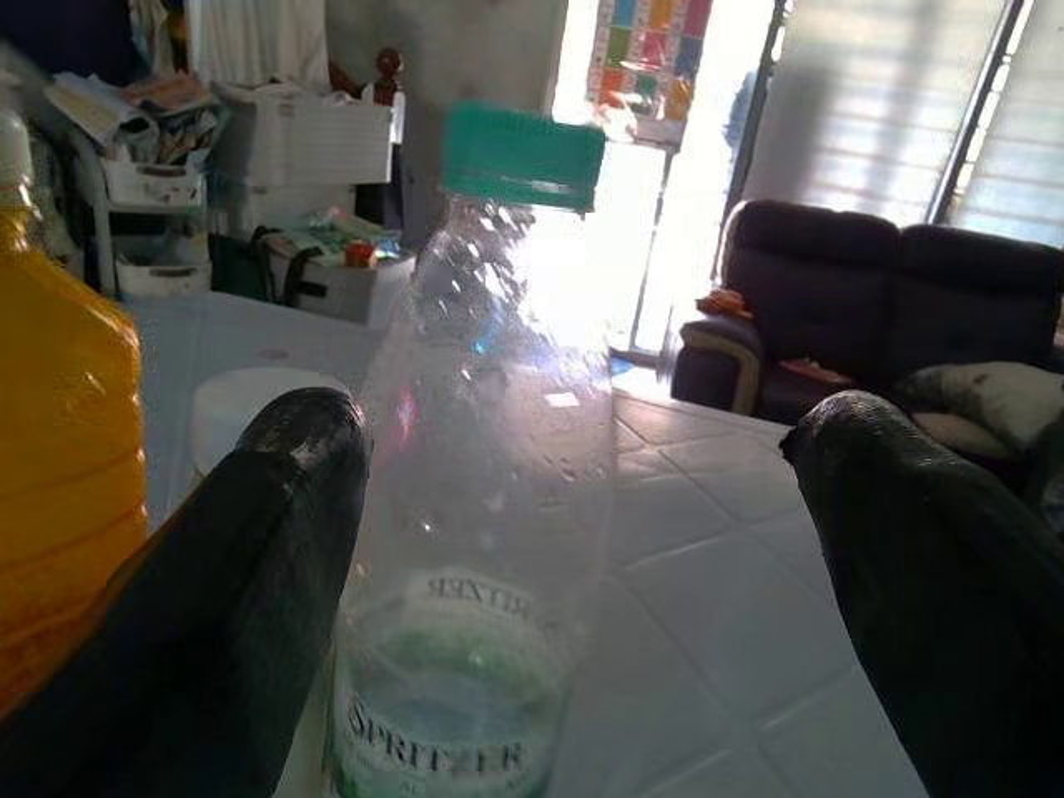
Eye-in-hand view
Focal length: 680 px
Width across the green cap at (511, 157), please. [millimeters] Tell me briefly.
Width-wise, the green cap at (511, 157) comes in at 16 mm.

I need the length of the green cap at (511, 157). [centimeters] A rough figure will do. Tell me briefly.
From one end to the other, the green cap at (511, 157) is roughly 3 cm.

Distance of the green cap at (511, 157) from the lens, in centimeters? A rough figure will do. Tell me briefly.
From the lens, the green cap at (511, 157) is about 13 cm away.

